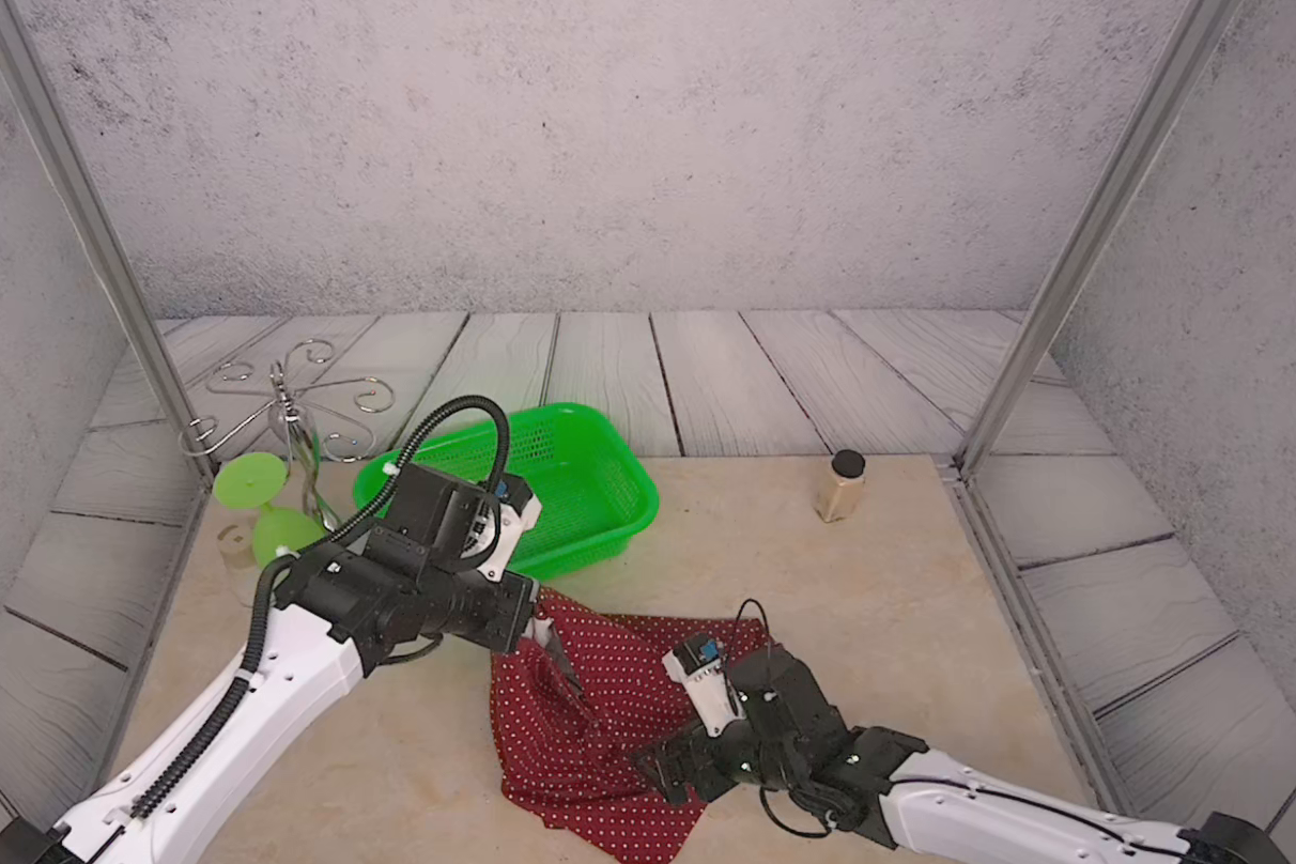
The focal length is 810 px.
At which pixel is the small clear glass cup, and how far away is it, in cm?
(236, 549), 99.9 cm
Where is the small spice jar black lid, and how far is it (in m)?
(835, 503), 1.124 m
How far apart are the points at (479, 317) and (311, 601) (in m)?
0.654
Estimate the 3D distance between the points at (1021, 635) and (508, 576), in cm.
76.2
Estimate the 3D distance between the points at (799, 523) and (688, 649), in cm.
48.1
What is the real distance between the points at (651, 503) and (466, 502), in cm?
51.0
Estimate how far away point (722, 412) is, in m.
1.211
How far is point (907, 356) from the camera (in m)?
1.136
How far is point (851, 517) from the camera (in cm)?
115.8
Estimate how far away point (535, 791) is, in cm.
87.6
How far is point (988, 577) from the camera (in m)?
1.109
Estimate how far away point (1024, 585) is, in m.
1.141
